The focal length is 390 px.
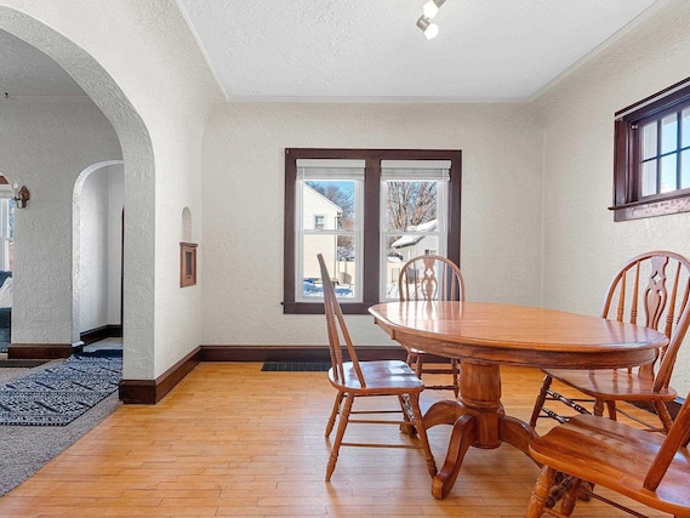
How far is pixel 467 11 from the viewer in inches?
95.7

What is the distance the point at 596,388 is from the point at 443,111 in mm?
2967

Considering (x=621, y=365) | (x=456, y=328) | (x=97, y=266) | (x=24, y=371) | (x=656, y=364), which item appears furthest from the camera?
(x=97, y=266)

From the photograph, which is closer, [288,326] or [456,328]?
[456,328]

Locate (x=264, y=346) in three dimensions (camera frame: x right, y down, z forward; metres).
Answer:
(-0.79, 0.86, 3.90)

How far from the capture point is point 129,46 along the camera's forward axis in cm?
235

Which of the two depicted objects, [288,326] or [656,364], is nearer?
[656,364]

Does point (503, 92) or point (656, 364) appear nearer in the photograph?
point (656, 364)

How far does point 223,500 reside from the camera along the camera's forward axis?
170 centimetres

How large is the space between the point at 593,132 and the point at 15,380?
521 cm

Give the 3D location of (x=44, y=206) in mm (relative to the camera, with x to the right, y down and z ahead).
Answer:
(-3043, -529, 4002)

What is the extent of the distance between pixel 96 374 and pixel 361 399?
93.5 inches

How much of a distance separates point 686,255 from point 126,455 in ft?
11.3

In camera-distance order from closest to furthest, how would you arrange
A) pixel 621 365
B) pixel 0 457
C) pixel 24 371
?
pixel 621 365 → pixel 0 457 → pixel 24 371

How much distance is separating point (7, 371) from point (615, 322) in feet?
15.2

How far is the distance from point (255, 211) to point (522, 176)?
268cm

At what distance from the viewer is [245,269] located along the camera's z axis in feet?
12.8

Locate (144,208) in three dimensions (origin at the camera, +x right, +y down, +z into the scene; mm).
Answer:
(-1405, -358, 2774)

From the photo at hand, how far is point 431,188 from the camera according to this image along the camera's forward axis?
13.4 feet

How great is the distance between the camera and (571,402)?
6.66 feet

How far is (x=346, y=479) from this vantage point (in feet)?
6.09

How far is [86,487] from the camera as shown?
1788 millimetres

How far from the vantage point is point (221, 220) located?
12.8ft
